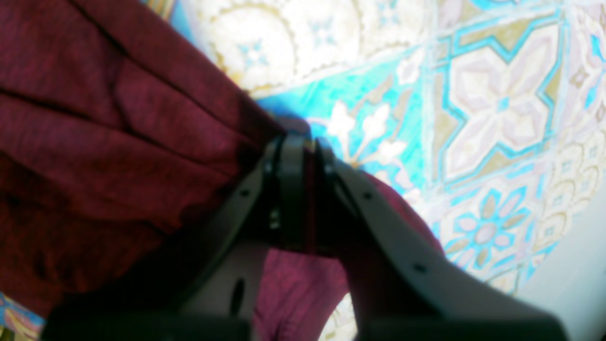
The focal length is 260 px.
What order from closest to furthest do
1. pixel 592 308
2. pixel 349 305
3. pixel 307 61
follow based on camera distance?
1. pixel 307 61
2. pixel 349 305
3. pixel 592 308

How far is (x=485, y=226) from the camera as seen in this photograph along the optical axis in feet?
0.554

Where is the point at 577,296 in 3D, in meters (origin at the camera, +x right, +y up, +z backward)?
(0.281, -0.129, -0.261)

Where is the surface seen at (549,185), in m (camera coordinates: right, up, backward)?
(0.161, -0.009, -0.169)

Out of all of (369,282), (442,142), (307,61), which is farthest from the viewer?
(442,142)

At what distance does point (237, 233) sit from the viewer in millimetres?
68

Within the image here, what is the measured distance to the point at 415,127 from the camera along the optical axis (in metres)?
0.124

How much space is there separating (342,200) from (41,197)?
0.345 feet

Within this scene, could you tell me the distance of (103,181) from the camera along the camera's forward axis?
0.092 metres

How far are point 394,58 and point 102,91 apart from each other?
10.8 cm

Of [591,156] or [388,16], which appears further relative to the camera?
[591,156]

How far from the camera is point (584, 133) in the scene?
157mm

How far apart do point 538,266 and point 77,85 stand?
312 millimetres

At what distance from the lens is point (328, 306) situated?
14.9 centimetres

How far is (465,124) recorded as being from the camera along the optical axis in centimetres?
13.1

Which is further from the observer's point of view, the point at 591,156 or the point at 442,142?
the point at 591,156

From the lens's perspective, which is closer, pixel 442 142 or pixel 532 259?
pixel 442 142

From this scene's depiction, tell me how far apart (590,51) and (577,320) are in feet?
1.077

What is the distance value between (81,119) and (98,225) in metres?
0.041

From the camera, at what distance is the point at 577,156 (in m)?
0.165

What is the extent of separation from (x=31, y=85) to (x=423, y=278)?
0.125m

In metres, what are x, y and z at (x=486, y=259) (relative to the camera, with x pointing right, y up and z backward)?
(0.131, -0.063, -0.185)

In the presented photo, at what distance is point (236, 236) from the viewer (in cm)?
6.7
